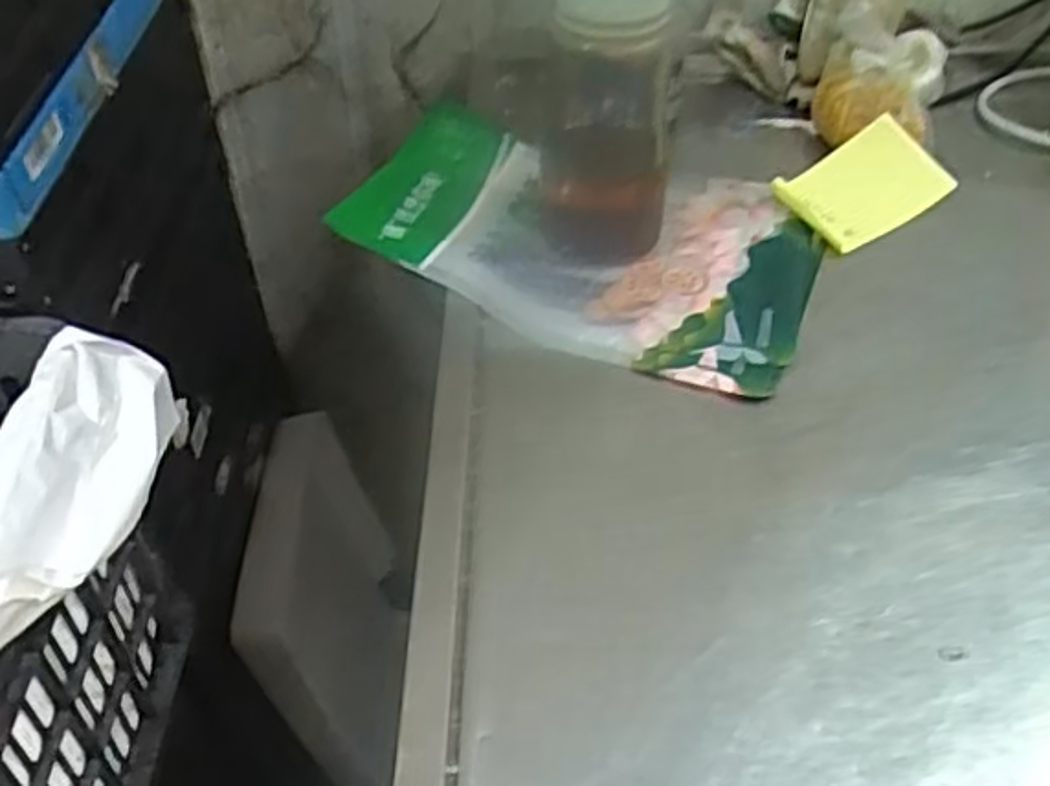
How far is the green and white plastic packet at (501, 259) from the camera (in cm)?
70.2
